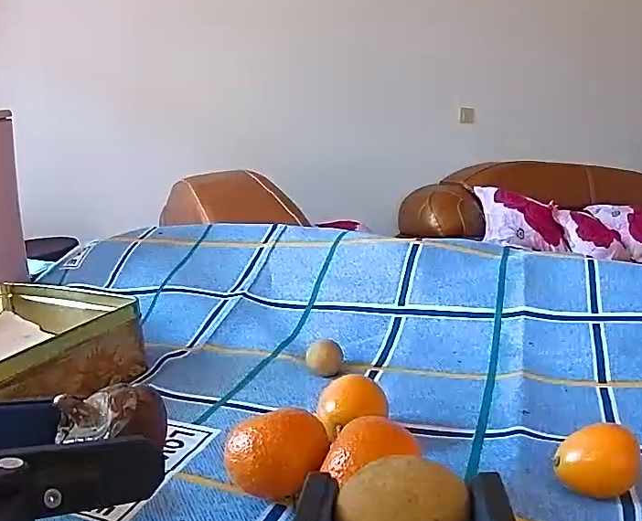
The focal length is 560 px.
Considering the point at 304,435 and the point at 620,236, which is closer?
the point at 304,435

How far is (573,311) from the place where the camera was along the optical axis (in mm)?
403

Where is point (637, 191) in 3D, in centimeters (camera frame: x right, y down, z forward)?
(190.2, -48.0, 302.8)

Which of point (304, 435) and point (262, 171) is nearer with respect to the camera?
point (304, 435)

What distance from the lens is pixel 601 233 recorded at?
253.5cm

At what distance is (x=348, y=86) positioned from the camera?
2.770 metres

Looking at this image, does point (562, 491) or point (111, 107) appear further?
point (111, 107)

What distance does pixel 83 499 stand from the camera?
0.125 m

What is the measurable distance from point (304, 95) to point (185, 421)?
101.38 inches

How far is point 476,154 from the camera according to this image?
9.945 feet

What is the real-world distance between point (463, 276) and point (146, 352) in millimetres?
263

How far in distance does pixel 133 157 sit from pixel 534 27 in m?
2.345

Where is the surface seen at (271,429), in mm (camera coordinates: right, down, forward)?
(-22, 71, 230)

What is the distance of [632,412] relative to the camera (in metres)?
0.288

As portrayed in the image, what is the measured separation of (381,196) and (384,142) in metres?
0.285

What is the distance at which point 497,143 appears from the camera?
10.015 feet

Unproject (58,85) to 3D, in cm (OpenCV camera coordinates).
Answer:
(-124.6, -85.1, 235.8)

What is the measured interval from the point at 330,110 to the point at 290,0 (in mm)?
611

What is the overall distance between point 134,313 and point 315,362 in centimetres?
13.2

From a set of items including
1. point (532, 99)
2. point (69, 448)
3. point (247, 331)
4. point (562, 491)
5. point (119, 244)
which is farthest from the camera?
point (532, 99)

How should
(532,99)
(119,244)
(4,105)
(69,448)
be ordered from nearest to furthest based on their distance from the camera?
(69,448) → (119,244) → (4,105) → (532,99)

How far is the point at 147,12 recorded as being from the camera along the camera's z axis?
2416 mm

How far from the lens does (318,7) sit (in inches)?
104.25
